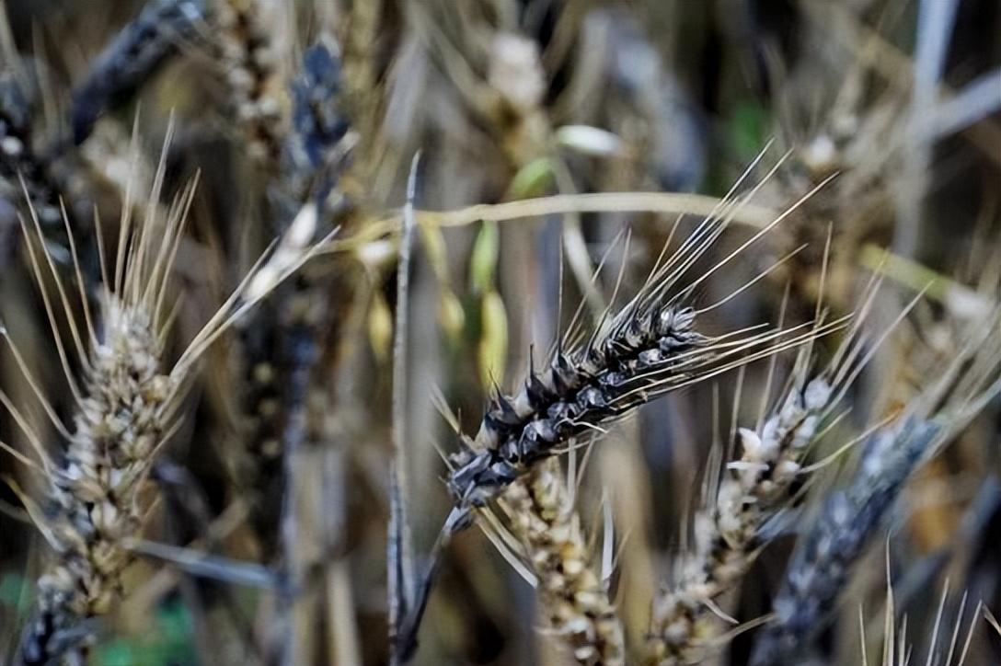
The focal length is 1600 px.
Operator: real length of the wheat ear at <609, 373>, in cm?
Robot: 12.0
Operator: Quick one: depth of the wheat ear at <609, 373>, in cm?
Robot: 42.5
